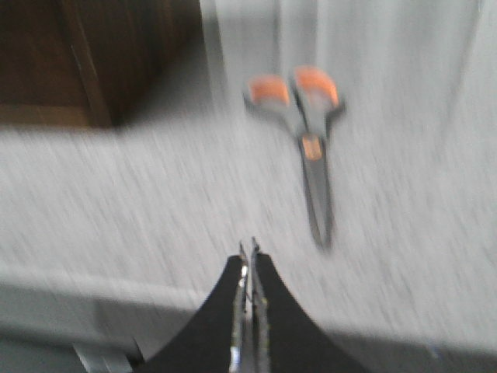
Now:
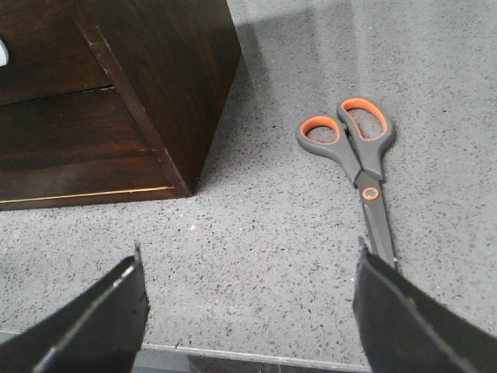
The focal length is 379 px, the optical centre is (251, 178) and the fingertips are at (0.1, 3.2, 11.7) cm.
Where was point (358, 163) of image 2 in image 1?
[304, 125]
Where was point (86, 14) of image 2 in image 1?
out of view
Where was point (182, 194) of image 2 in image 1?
[100, 123]
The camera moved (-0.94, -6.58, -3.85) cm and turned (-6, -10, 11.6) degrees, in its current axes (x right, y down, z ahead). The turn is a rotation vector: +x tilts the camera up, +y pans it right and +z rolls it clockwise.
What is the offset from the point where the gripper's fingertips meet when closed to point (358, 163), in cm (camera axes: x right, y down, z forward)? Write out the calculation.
Same point in image 1: (304, 125)
Lens distortion: small
With the camera's turn undone = (304, 125) rotated by (6, 10, -11.6) degrees = (359, 64)
Disparity in y = 64 − 163 = -99 px
Pixels from centre = 64 − 178 = -114 px
Depth = (focal length × move down − pixels from centre × move ahead) ÷ disparity = (379 × (-6.58) − (-114) × (-3.85)) ÷ (-99) = (-2493.82 − 438.9) ÷ (-99) = -2932.72 ÷ (-99) = 29.6 cm
Right of the camera = (x − centre x) × depth ÷ focal length = (358 − 251) × 29.6 ÷ 379 = 8.4 cm
Down from the camera = (y − centre y) × depth ÷ focal length = (163 − 178) × 29.6 ÷ 379 = -1.2 cm
From the fingertips = (right, down, depth) − fingertips = (8.4, -1.2, 29.6) − (0.1, 3.2, 11.7) = (8.3, -4.4, 17.9) cm
Between the fingers? no
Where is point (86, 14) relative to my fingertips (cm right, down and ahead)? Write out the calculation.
Same point in image 1: out of view, so can't triangulate
Depth ≈ 22.9 cm
Right of the camera ≈ -9.8 cm
Down from the camera ≈ -9.8 cm
From the fingertips = (right, down, depth) − fingertips = (-9.8, -9.8, 22.9) − (0.1, 3.2, 11.7) = (-9.9, -13.0, 11.2) cm
Between the fingers? no
